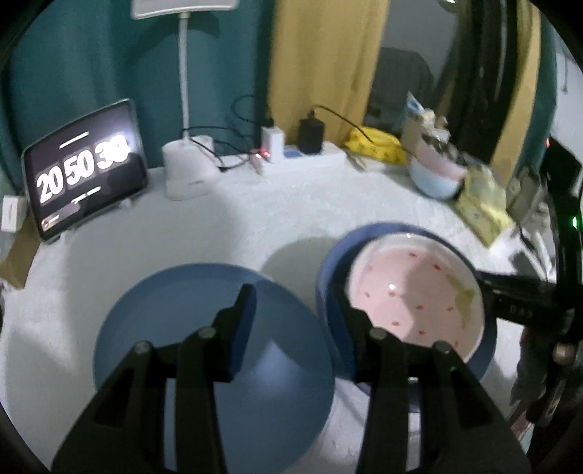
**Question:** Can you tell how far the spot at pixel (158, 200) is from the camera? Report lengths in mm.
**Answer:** About 322 millimeters from the camera.

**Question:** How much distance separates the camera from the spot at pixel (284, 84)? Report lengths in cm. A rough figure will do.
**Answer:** 34 centimeters, roughly.

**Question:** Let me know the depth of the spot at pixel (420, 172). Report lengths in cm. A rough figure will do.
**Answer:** I'd say 36 centimeters.

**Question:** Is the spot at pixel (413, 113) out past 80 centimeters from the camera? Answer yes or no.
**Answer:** no

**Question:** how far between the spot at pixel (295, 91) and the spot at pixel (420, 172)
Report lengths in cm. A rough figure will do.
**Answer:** Just about 28 centimeters.

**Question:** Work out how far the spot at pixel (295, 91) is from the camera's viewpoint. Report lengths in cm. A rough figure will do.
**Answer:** Roughly 36 centimeters from the viewpoint.

